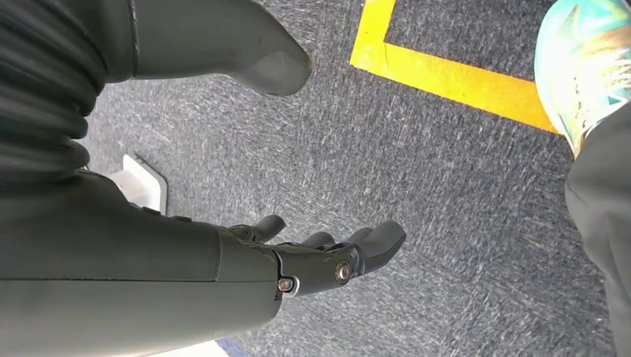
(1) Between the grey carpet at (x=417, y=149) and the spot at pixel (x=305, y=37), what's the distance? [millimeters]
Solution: 328mm
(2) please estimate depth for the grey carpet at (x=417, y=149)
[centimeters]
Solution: 58.3cm
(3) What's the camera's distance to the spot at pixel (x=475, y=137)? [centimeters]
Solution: 52.2cm
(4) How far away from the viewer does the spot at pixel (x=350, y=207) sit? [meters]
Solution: 0.701m
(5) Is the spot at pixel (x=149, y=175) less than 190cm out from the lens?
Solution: Yes
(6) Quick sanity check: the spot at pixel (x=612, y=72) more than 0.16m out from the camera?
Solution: Yes
